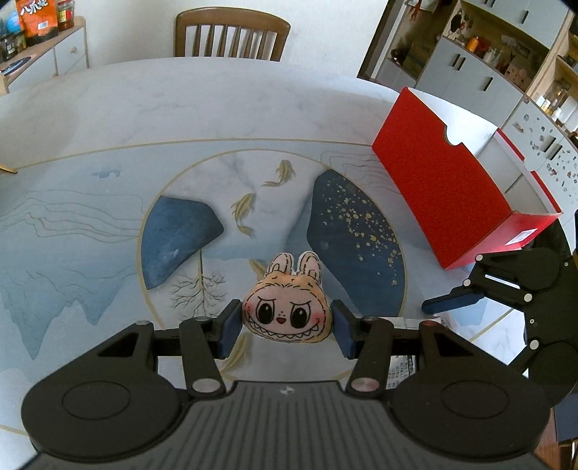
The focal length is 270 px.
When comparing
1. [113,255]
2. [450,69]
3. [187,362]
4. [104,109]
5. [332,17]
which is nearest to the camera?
[187,362]

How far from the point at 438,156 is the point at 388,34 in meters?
3.005

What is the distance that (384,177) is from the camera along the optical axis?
0.329 m

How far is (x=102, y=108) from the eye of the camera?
11.35 inches

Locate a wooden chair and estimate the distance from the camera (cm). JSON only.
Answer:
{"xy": [232, 18], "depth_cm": 76.7}

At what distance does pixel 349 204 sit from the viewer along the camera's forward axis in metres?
0.282

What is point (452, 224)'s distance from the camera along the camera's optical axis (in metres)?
0.247

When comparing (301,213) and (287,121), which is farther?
(287,121)

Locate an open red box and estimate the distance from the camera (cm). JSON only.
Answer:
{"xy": [454, 180], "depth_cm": 23.7}

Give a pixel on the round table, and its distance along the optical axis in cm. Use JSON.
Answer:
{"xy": [108, 145], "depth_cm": 25.2}

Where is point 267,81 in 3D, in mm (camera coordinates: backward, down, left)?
(-413, -278, 33)

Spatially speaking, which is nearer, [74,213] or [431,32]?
[74,213]

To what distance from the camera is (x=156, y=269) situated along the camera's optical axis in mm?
193

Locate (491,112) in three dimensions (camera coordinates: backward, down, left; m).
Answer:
(-1.410, -0.963, -1.534)

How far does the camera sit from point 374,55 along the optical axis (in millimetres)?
2429

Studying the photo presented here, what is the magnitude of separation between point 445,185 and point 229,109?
0.950 feet

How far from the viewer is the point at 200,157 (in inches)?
10.63

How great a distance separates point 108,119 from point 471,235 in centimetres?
45.3

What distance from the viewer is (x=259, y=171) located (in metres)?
0.278

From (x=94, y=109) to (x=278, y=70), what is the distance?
1.122 ft
